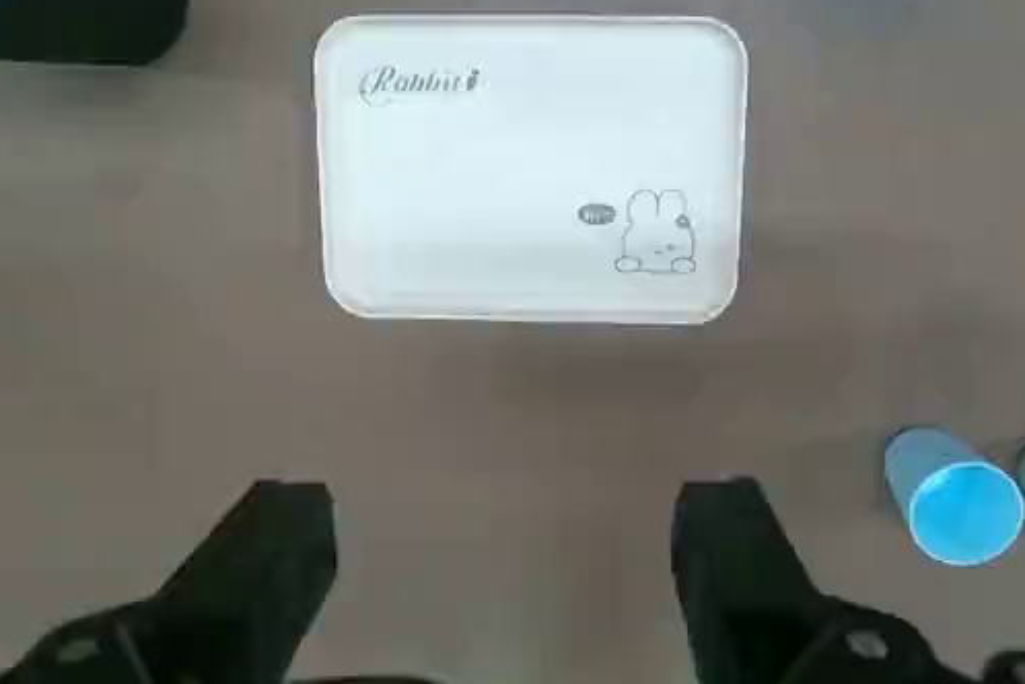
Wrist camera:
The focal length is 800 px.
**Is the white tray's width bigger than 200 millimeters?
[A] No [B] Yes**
[B] Yes

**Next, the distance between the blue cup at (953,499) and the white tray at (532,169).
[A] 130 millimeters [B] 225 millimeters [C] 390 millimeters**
[C] 390 millimeters

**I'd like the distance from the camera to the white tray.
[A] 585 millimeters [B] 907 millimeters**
[A] 585 millimeters

